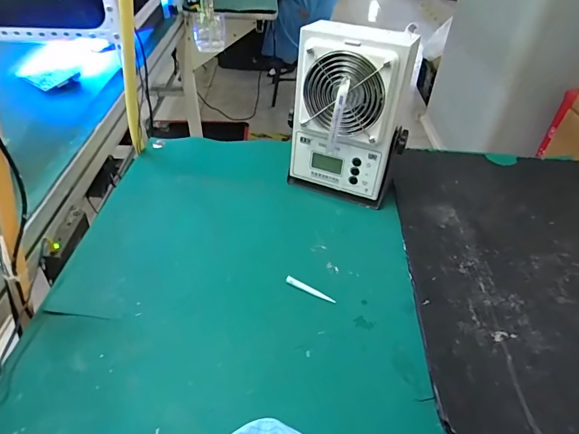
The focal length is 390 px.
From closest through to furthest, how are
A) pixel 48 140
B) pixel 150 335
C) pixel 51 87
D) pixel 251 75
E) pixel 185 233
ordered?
pixel 150 335, pixel 185 233, pixel 48 140, pixel 51 87, pixel 251 75

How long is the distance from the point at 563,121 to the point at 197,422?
165.0 cm

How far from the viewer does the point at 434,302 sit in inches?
19.25

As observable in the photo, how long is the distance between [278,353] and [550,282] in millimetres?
379

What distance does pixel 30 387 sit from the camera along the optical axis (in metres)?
0.406

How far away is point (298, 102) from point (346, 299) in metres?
0.292

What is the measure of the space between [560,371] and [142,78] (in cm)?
93.2

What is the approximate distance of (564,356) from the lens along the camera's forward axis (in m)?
0.447

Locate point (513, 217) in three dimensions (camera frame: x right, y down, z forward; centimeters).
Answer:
(35.3, 0.1, 61.9)

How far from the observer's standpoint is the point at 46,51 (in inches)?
34.06

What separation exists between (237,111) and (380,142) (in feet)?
6.039

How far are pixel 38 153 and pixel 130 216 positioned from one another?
217mm

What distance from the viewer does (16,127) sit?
2.359ft

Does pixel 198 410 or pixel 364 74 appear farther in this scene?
pixel 364 74

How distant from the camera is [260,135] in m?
2.124

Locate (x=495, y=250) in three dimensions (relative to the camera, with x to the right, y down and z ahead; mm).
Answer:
(297, 48, 567)

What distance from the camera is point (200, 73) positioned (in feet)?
8.466

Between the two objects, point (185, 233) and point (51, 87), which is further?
point (51, 87)

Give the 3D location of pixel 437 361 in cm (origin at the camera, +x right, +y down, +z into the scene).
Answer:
(16.2, 15.8, 43.0)

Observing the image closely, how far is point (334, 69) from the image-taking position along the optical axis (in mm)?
535

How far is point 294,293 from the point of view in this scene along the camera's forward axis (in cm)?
50.1

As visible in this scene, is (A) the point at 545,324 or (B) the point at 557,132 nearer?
(A) the point at 545,324

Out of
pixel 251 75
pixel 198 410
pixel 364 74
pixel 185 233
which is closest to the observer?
pixel 198 410
